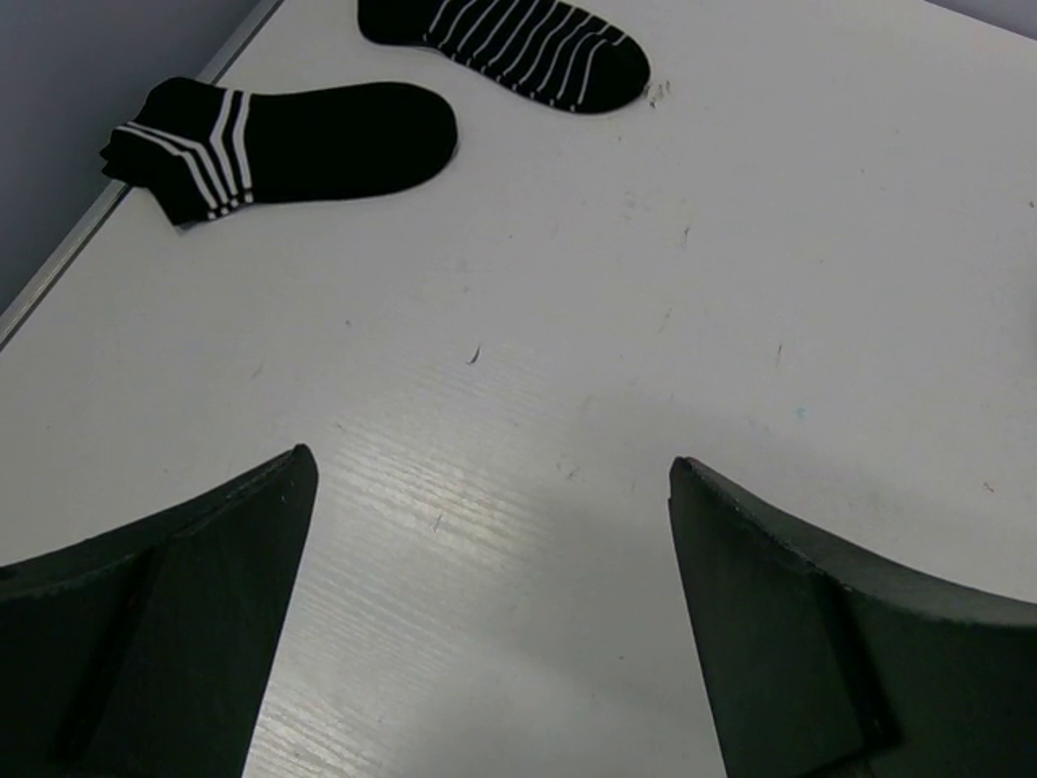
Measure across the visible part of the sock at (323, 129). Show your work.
Actual size ≈ 19.7 cm
Endpoints: (107, 162), (452, 110)
Apparent size = √((452 - 107)² + (162 - 110)²) = 349 px
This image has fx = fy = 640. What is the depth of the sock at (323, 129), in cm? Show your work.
Distance = focal length · actual size / apparent size = 640 · 19.7 / 349 = 36.1 cm
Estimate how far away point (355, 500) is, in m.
0.30
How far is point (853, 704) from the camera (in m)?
0.07
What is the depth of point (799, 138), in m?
0.40
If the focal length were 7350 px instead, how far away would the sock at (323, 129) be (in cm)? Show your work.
Distance = focal length · actual size / apparent size = 7350 · 19.7 / 349 = 414.9 cm
